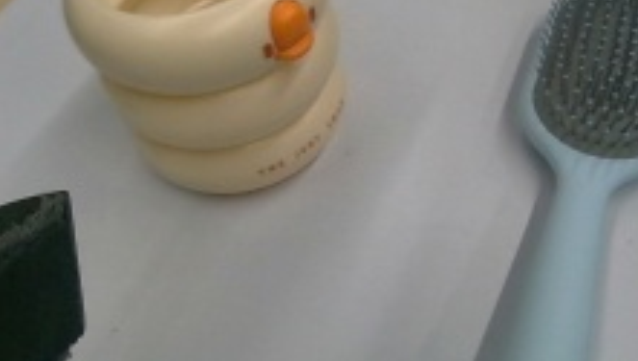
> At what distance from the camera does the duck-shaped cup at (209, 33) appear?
20.8cm.
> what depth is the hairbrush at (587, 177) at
24.7cm.
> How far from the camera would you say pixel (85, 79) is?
34.0cm.
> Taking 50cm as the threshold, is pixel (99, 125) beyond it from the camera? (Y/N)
N.
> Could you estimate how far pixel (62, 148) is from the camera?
31.4cm.
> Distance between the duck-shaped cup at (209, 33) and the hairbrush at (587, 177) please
15.6cm.
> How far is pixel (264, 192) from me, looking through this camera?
28.4cm.
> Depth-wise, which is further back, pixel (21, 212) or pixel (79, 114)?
Pixel (79, 114).
